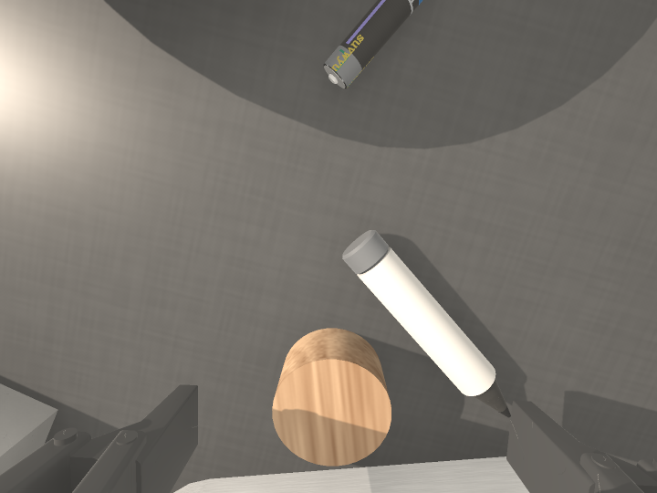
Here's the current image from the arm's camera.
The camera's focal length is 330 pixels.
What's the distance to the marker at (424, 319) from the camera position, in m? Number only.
0.114

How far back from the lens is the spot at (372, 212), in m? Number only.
0.123

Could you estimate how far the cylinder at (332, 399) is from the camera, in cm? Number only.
11.0

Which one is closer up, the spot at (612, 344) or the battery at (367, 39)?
battery at (367, 39)

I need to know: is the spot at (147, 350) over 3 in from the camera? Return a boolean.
true

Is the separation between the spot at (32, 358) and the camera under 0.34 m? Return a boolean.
true

